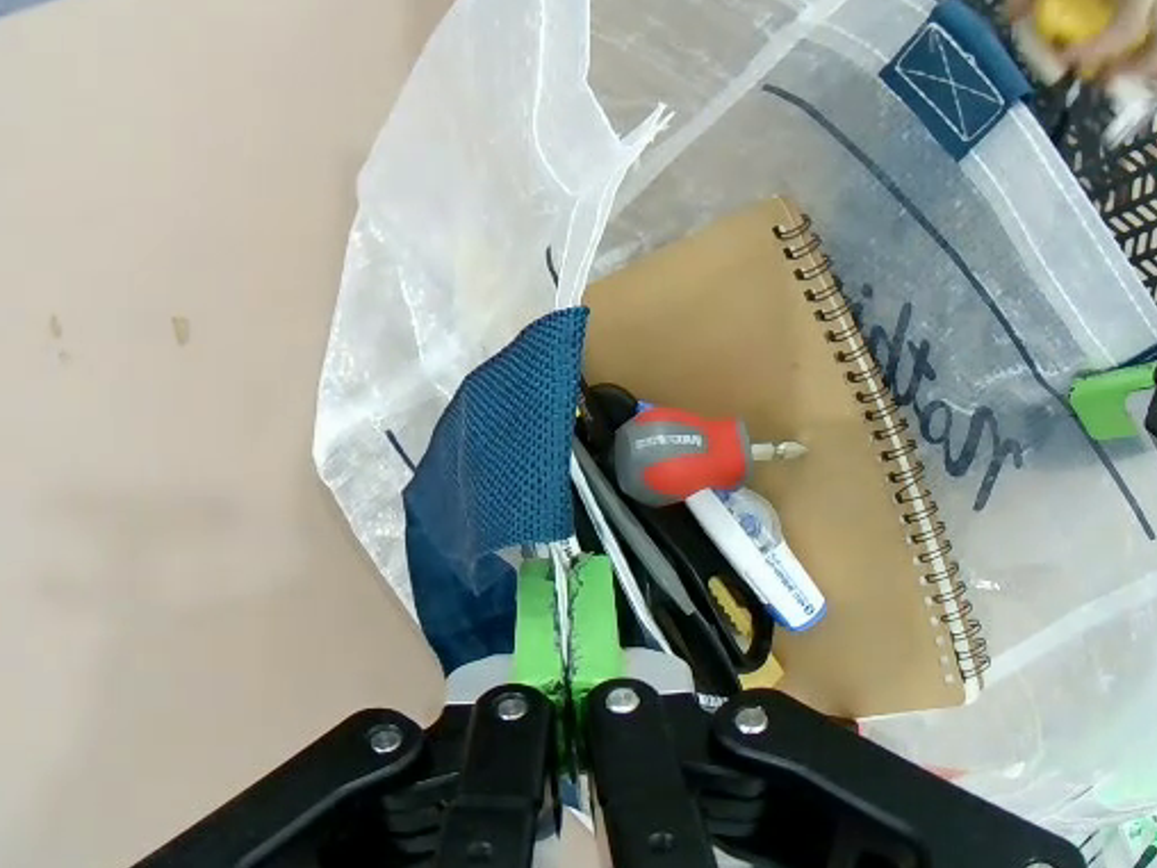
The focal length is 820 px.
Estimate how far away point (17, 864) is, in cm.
25.3
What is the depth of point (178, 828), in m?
0.284
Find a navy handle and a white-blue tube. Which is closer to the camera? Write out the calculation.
Navy handle: at (499, 475), depth: about 13.5 cm
White-blue tube: at (766, 559), depth: about 22.7 cm
Compare the depths: 13.5 < 22.7
Closer to the camera: navy handle
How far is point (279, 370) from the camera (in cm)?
32.9
